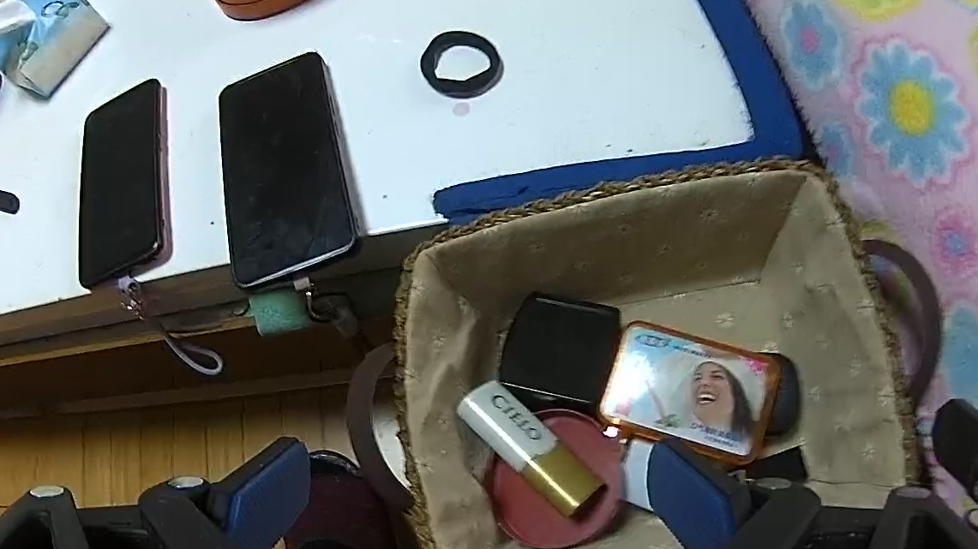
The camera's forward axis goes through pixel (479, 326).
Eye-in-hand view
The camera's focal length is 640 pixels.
Relative to the camera, where is the round pink compact? Axes are x right, y down, z forward; units are millimeters.
(35, 108, 312)
Give the tissue pack's coordinates in the camera frame, in millimeters, with axes x right, y down, z forward.
(-385, -231, 421)
